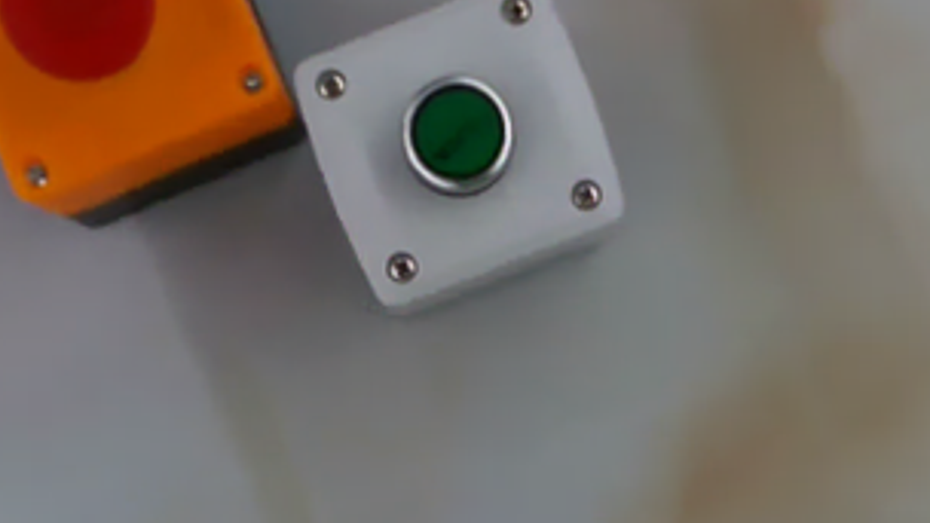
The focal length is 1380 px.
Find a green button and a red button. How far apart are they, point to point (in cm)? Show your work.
Green button: pixel (460, 123), depth: about 35.7 cm
Red button: pixel (81, 4), depth: about 35.8 cm
Difference across the image: about 10.3 cm
Depth difference = 35.8 - 35.7 = 0.1 cm
Distance = sqrt(difference across the image^2 + depth difference^2) = sqrt(10.3^2 + 0.1^2) = 10.3 cm
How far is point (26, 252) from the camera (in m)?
0.447
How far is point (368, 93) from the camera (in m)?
0.368
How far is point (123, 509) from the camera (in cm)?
44.9
